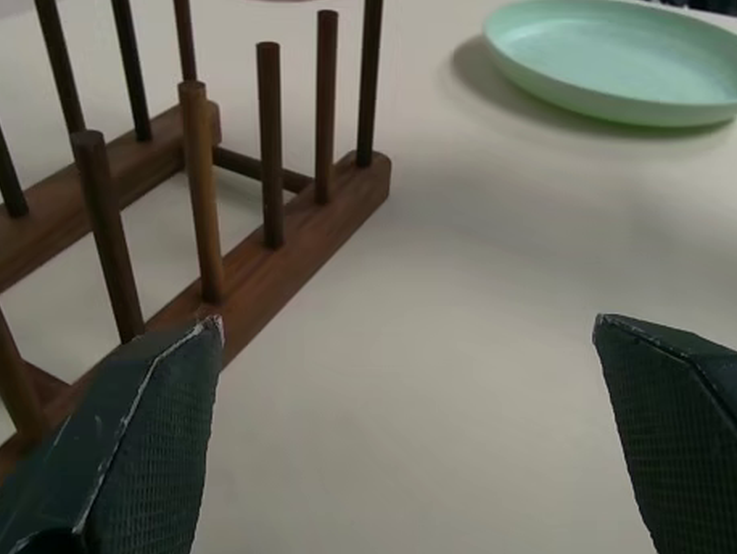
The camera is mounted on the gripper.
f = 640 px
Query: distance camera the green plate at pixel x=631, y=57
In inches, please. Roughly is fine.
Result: Close to 19 inches.
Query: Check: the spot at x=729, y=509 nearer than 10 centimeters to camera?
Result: yes
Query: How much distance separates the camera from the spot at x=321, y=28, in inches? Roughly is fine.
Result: Depth: 9 inches.
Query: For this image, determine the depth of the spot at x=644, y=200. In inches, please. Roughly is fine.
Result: I'd estimate 13 inches.
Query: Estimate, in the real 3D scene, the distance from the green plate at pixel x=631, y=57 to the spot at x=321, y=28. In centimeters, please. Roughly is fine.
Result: Around 33 centimeters.
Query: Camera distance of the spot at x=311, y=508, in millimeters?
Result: Looks like 180 millimeters.
